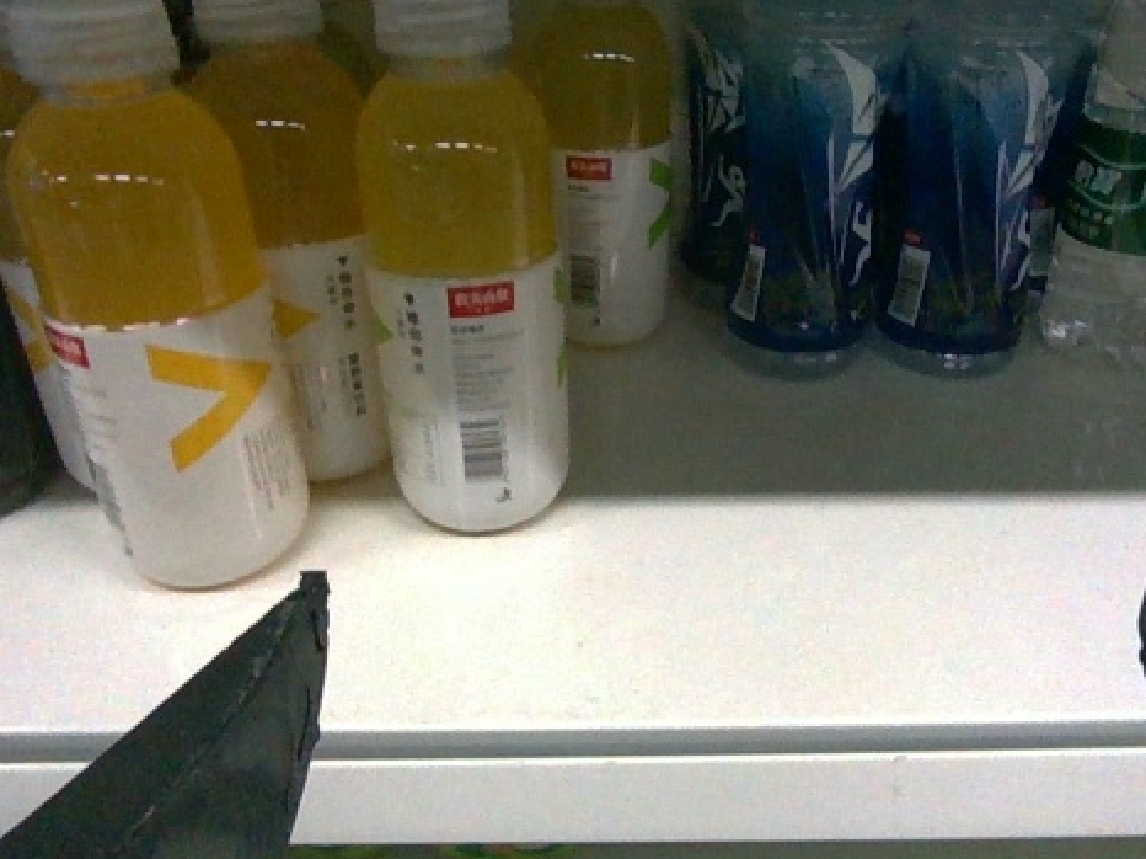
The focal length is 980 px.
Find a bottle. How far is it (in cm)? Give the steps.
Pixel: (126, 178)
Edge pixels: (47, 313), (258, 257)
Apparent span = sqrt((258 - 47)^2 + (313 - 257)^2) = 218 px
Real span ≈ 6.1 cm
Distance from the camera = focal length * real span / apparent span = 980 * 6.1 / 218 = 27.4 cm
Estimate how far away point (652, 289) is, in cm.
47.3
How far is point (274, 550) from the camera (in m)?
0.331
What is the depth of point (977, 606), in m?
0.323
